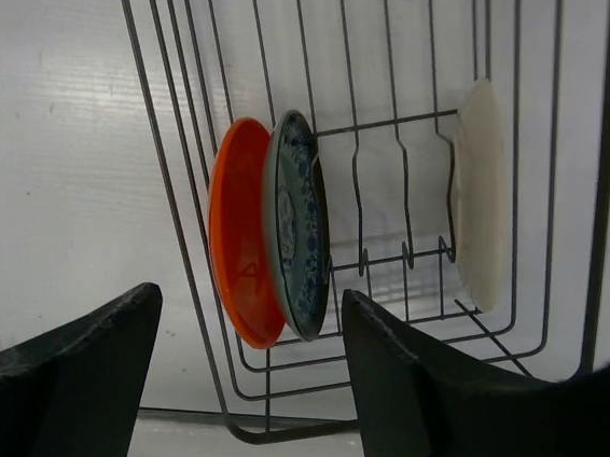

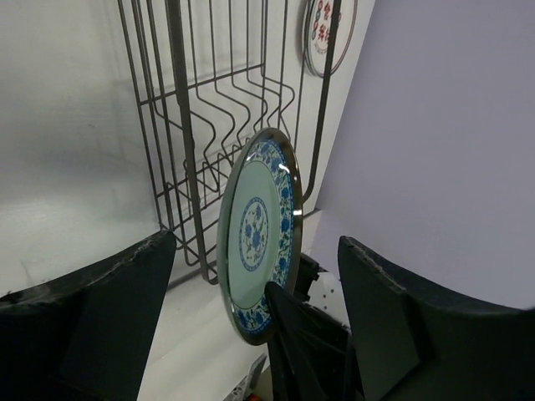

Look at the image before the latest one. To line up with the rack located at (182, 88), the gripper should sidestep left.
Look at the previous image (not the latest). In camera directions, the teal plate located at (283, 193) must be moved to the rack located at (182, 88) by 0.07 m to the left, 0.09 m up and 0.09 m forward.
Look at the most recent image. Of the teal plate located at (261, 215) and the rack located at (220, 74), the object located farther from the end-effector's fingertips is the rack.
